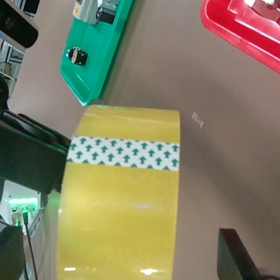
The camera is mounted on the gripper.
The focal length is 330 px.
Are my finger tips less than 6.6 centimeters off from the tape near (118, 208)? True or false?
true
